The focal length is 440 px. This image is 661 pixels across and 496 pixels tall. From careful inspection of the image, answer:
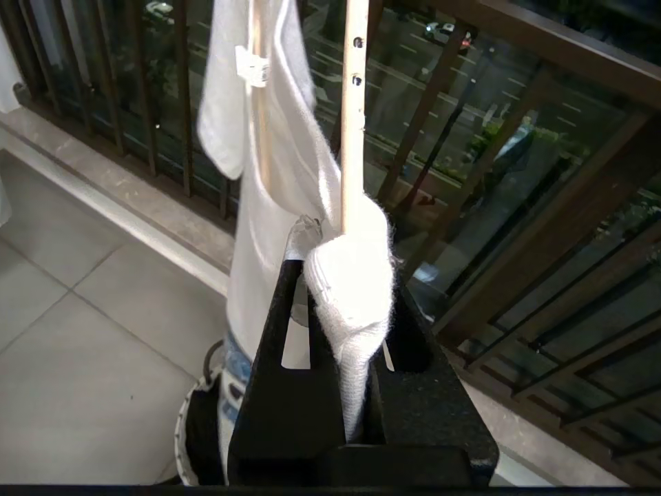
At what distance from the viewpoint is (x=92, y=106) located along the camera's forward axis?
134.4cm

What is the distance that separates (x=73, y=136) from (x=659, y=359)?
1681 millimetres

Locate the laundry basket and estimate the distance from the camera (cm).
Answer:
[191,427], 90.2 cm

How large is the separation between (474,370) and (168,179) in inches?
39.82

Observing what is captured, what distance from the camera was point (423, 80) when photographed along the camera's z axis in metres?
0.720

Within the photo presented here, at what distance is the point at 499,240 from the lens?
87.7 centimetres

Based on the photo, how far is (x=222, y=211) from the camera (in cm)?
129.5

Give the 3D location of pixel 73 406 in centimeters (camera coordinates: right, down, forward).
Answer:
(-71.6, 44.0, 118.8)

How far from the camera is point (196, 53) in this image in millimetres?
989

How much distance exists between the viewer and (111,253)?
151.7 centimetres

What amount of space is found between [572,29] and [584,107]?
11.0 cm

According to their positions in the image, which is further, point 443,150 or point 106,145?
point 106,145

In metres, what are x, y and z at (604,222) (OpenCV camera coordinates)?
(0.422, -0.040, 0.723)

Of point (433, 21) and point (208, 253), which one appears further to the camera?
point (208, 253)

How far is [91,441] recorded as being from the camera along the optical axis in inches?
45.16

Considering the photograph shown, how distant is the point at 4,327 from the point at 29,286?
6.11 inches

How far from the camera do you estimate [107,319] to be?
136.4 cm

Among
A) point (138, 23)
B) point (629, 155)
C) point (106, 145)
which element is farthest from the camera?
point (106, 145)
